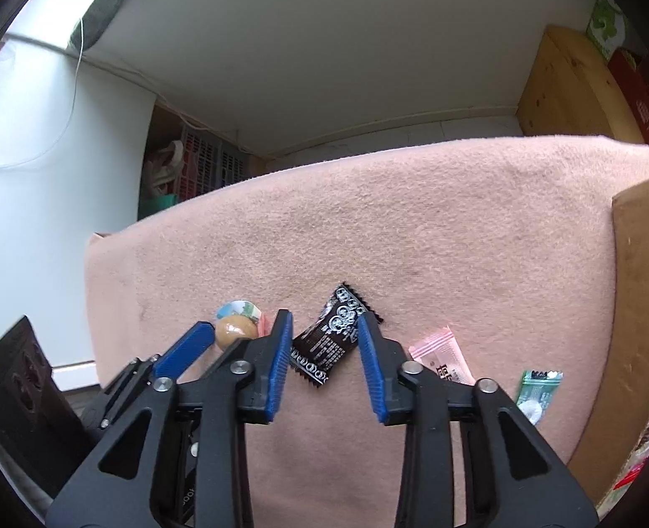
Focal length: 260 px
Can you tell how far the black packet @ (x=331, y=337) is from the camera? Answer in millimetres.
124

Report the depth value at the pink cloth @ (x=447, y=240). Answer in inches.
4.3

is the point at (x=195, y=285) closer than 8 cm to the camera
No

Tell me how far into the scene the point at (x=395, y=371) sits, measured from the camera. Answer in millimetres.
80

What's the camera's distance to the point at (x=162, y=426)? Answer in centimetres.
4.8

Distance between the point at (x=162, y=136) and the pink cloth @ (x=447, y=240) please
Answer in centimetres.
80.1

